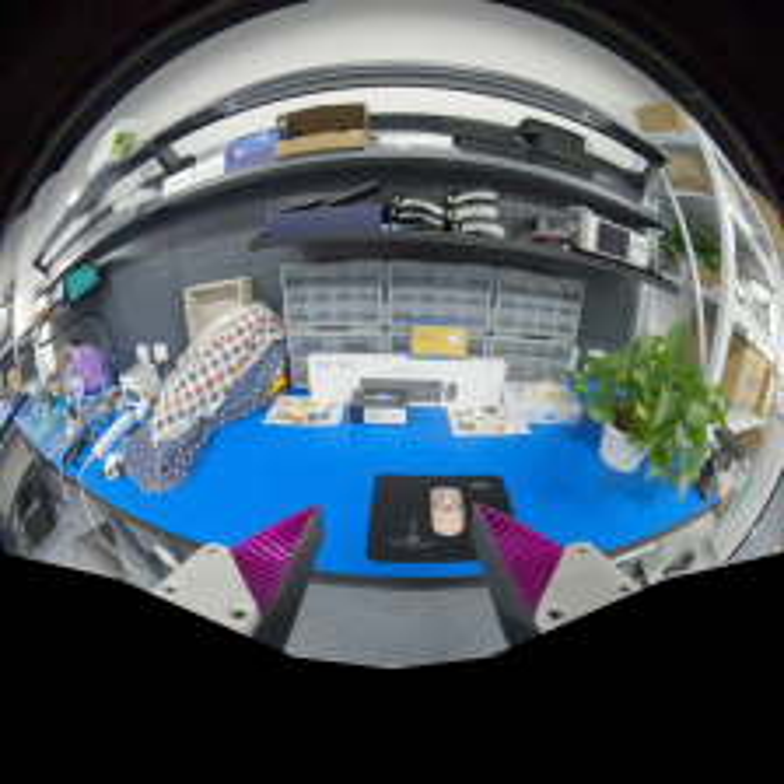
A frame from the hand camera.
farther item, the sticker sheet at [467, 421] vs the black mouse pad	The sticker sheet.
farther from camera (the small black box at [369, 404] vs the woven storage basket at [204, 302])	The woven storage basket.
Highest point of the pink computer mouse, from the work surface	1.1 in.
